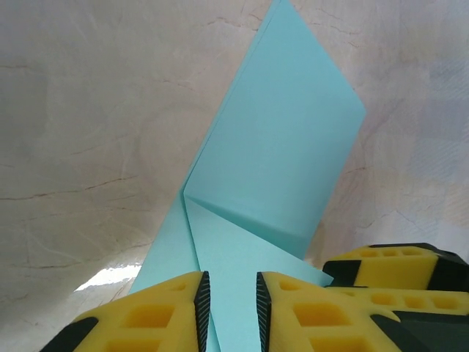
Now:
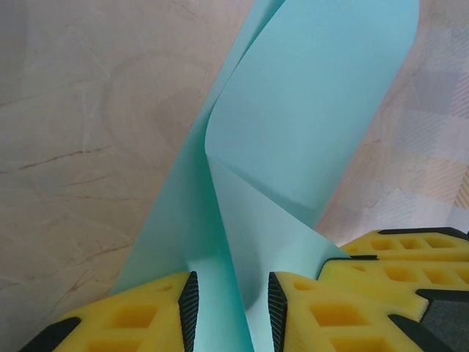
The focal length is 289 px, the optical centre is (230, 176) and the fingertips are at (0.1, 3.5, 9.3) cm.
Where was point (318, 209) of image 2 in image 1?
[304, 235]
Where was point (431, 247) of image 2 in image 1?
[404, 255]
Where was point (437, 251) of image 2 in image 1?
[407, 257]
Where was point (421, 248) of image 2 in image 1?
[396, 255]
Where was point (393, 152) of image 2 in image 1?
[383, 178]
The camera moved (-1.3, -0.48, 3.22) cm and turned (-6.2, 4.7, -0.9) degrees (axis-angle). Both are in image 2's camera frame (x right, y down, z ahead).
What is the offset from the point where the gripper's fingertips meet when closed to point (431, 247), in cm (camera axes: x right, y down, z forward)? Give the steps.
In image 1: (404, 255)
Lens distortion: small
Corrected for the turn = (404, 255) rotated by (6.2, -4.7, 0.9) degrees = (369, 222)
Shift in x = 369 - 431 = -62 px
Pixels from centre = 369 - 230 = 139 px
Depth = (focal length * move right - pixels from centre * move ahead) / shift = (289 * (-1.3) - 139 * 3.22) / (-62) = (-375.7 - 447.58) / (-62) = -823.28 / (-62) = 13.3 cm
Right of the camera ~ 9.4 cm
Down from the camera ~ 3.3 cm
From the fingertips = (right, down, depth) - fingertips = (9.4, 3.3, 13.3) - (0.1, 3.5, 9.3) = (9.3, -0.2, 4.0) cm
Between the fingers? no
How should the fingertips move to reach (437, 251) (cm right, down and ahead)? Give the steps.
In image 1: (407, 257)
Lens distortion: small
Corrected for the turn = (407, 257) rotated by (6.2, -4.7, 0.9) degrees = (371, 224)
Shift in x = 371 - 437 = -66 px
Pixels from centre = 371 - 230 = 141 px
Depth = (focal length * move right - pixels from centre * move ahead) / shift = (289 * (-1.3) - 141 * 3.22) / (-66) = (-375.7 - 454.02) / (-66) = -829.72 / (-66) = 12.6 cm
Right of the camera ~ 9.2 cm
Down from the camera ~ 3.3 cm
From the fingertips = (right, down, depth) - fingertips = (9.2, 3.3, 12.6) - (0.1, 3.5, 9.3) = (9.1, -0.2, 3.3) cm
Between the fingers? no
